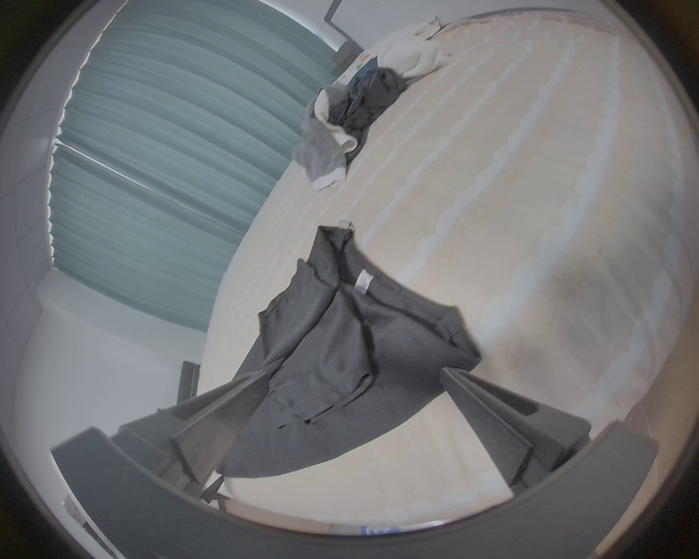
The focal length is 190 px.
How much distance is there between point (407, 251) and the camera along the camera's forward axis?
0.163 metres

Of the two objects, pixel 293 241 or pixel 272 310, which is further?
pixel 293 241

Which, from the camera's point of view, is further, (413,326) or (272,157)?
(272,157)

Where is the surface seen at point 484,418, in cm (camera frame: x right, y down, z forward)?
(5.0, 5.2, 5.1)

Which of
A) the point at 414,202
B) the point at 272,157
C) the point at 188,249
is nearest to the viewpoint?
the point at 414,202

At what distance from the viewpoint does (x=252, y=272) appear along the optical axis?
56.4 cm

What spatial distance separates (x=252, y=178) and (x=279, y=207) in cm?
103.9

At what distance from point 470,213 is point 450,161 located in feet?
0.252

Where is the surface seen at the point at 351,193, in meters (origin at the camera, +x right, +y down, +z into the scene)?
(0.004, -0.136, 0.282)

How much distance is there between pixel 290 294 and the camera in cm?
28.4

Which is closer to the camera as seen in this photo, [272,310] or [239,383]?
[239,383]

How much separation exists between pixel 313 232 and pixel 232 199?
1525 mm

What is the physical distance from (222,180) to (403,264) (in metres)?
1.726

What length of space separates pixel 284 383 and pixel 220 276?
205.5 centimetres

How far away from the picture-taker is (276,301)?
0.312m

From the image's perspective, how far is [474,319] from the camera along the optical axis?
0.335 ft

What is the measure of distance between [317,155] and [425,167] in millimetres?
249

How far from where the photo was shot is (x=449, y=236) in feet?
0.445

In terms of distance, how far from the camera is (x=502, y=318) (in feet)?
0.293

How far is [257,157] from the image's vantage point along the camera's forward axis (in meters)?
1.241

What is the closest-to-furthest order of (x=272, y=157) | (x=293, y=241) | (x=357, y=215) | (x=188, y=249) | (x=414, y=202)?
(x=414, y=202), (x=357, y=215), (x=293, y=241), (x=272, y=157), (x=188, y=249)

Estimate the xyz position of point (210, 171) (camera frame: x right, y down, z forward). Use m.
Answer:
(-1.109, -0.858, 1.171)

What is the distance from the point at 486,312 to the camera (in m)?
0.098
